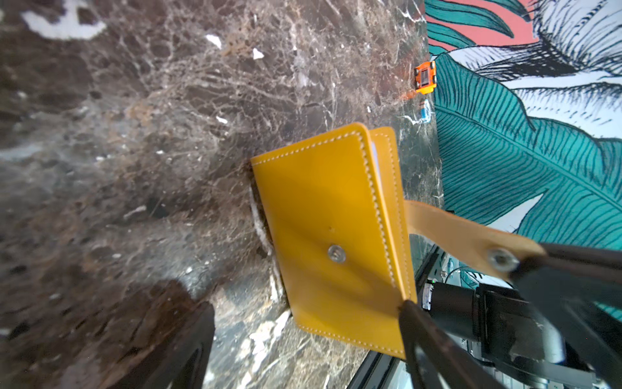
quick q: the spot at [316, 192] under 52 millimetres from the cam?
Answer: No.
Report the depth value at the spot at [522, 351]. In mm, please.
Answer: 233 millimetres.
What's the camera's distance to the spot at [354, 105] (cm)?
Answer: 22.5 centimetres.
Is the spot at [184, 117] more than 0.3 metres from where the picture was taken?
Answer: No.
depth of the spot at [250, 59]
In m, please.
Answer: 0.135 metres.
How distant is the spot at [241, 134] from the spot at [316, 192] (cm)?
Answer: 5.8 centimetres.
